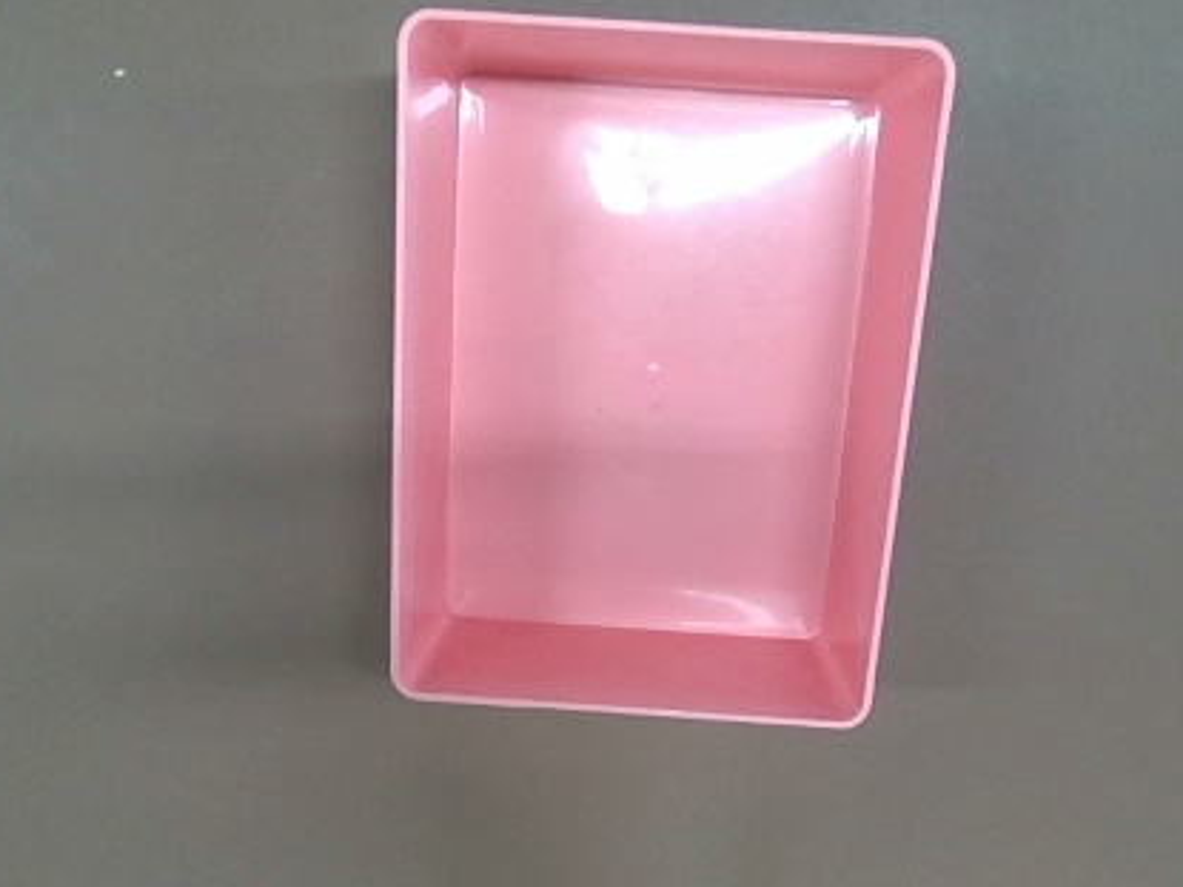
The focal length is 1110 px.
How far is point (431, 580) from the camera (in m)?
0.604
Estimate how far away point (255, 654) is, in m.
0.659
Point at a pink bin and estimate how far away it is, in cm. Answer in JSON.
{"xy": [668, 223], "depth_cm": 58.4}
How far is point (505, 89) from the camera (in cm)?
57.0
